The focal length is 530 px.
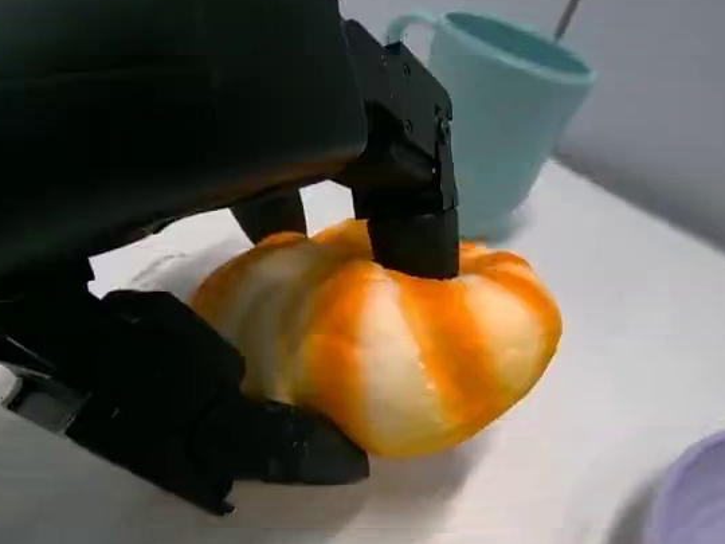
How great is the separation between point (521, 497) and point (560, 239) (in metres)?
0.178

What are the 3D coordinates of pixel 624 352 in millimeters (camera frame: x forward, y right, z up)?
(244, 124, -38)

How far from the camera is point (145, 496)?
0.479ft

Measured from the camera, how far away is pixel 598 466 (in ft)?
0.621

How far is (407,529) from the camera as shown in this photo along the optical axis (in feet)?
0.511

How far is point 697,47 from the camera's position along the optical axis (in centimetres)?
31.2

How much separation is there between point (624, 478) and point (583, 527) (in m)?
0.031

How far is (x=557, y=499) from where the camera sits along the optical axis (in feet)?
0.574

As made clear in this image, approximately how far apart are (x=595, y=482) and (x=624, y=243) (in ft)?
0.607

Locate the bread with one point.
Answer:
(396, 339)

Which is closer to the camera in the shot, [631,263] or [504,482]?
[504,482]

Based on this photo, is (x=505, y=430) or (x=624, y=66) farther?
(x=624, y=66)

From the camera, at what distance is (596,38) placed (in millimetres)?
346

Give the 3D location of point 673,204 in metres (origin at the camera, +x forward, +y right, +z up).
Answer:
(0.357, 0.213, 0.046)

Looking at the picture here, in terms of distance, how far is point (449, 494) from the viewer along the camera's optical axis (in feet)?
0.548

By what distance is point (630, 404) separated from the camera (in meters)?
0.217

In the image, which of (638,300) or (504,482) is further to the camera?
(638,300)

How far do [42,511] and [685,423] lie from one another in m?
0.235
